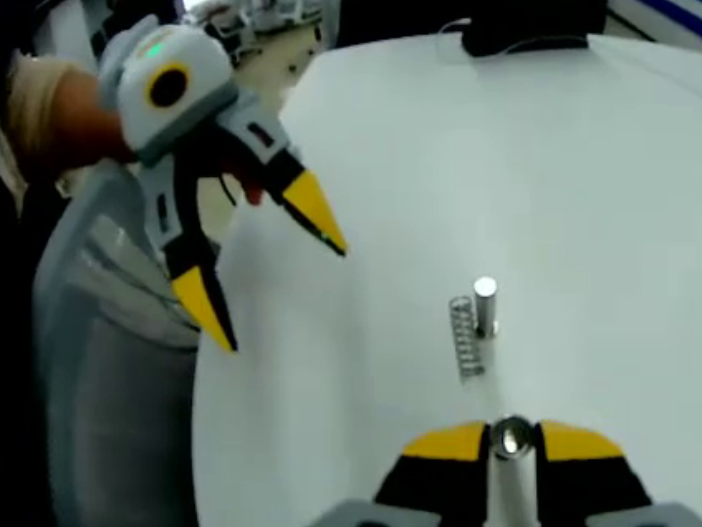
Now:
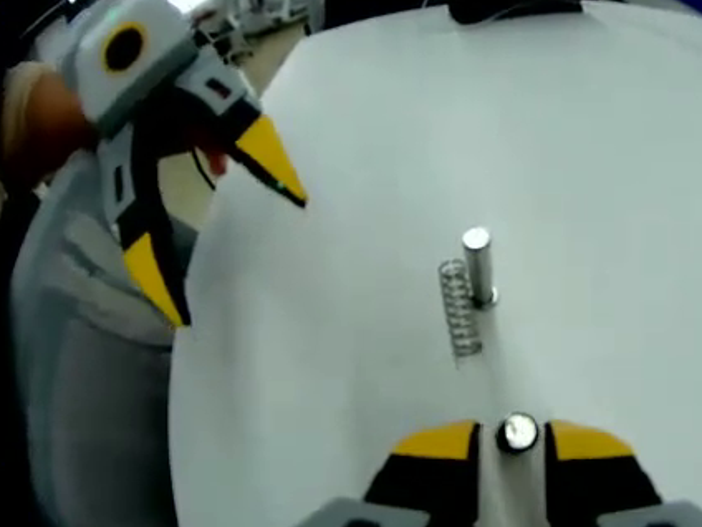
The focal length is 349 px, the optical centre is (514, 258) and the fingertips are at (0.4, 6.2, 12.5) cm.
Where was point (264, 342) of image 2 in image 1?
[290, 355]
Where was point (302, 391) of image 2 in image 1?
[324, 402]
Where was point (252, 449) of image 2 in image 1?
[274, 452]
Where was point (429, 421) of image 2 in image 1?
[439, 423]
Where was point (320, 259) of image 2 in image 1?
[344, 284]
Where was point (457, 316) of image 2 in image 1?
[464, 343]
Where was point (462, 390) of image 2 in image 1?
[467, 404]
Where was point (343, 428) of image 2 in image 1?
[360, 434]
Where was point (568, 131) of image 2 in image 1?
[569, 177]
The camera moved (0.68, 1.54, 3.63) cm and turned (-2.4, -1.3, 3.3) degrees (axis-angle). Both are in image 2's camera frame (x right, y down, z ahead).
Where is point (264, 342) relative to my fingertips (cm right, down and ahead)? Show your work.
In image 1: (290, 355)
Lens distortion: too large to triangulate
Estimated depth ≈ 17.2 cm
Right of the camera ≈ -15.6 cm
Down from the camera ≈ 5.2 cm
From the fingertips = (right, down, depth) - fingertips = (-15.6, 5.2, 17.2) - (0.4, 6.2, 12.5) = (-16.0, -1.0, 4.7) cm
Between the fingers? no
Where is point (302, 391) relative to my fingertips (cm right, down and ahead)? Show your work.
In image 1: (324, 402)
Lens distortion: too large to triangulate
Estimated depth ≈ 15.8 cm
Right of the camera ≈ -11.8 cm
Down from the camera ≈ 7.4 cm
From the fingertips = (right, down, depth) - fingertips = (-11.8, 7.4, 15.8) - (0.4, 6.2, 12.5) = (-12.2, 1.2, 3.3) cm
Between the fingers? no
